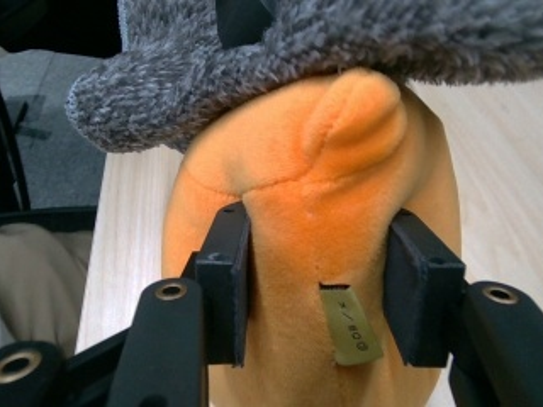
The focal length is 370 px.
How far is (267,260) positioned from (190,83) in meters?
0.059

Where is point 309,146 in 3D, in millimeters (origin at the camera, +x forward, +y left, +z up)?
(78, -8, 12)

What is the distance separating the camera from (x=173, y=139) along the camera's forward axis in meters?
0.109

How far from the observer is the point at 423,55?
8.0 centimetres

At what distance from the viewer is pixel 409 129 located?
99 millimetres

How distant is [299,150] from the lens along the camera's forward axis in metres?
0.079

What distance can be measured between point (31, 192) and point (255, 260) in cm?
119.6

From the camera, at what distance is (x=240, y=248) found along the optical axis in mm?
75

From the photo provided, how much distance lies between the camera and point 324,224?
0.078 meters

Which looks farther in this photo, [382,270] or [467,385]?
[382,270]

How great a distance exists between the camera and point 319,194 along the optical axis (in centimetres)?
7.6

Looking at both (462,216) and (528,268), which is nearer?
(528,268)

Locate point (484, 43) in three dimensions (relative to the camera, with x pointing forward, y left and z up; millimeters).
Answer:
(72, -42, 32)

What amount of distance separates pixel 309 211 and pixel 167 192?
18.3 cm

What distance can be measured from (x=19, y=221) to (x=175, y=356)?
1.547 ft

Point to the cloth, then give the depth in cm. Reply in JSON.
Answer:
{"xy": [358, 41], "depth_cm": 8.1}

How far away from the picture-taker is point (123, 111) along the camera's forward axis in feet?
0.372

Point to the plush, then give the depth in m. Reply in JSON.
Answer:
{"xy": [316, 170], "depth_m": 0.075}

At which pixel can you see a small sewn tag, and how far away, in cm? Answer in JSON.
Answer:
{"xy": [350, 328], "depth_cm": 8.0}

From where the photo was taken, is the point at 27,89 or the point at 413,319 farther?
the point at 27,89
